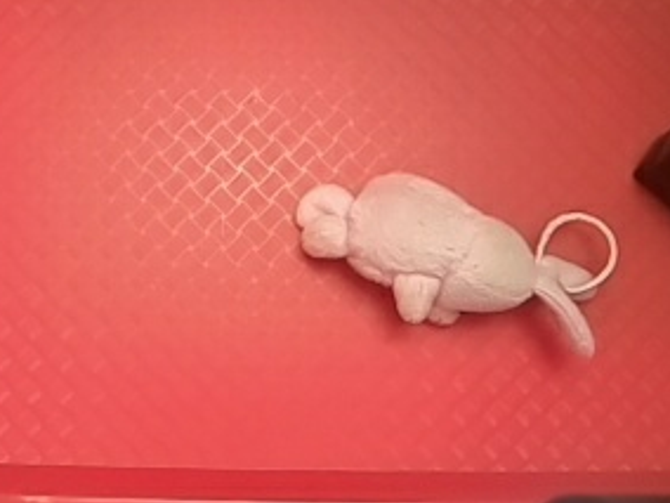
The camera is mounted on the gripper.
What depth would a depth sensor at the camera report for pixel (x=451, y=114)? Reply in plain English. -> Pixel (x=451, y=114) is at a depth of 0.352 meters.
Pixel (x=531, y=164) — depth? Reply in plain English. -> In this image, the depth of pixel (x=531, y=164) is roughly 0.354 meters.
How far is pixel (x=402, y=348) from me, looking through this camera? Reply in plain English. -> Pixel (x=402, y=348) is at a depth of 0.335 meters.
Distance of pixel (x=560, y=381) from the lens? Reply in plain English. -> Measured from the camera, pixel (x=560, y=381) is 0.344 meters away.
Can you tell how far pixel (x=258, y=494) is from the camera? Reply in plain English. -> Seen from the camera, pixel (x=258, y=494) lies at a depth of 0.304 meters.
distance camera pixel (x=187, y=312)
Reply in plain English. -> The distance between the lens and pixel (x=187, y=312) is 0.321 meters.
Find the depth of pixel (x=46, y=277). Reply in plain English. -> The depth of pixel (x=46, y=277) is 0.312 meters.
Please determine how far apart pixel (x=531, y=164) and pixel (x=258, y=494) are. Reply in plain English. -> Pixel (x=258, y=494) lies at a distance from pixel (x=531, y=164) of about 0.182 meters.
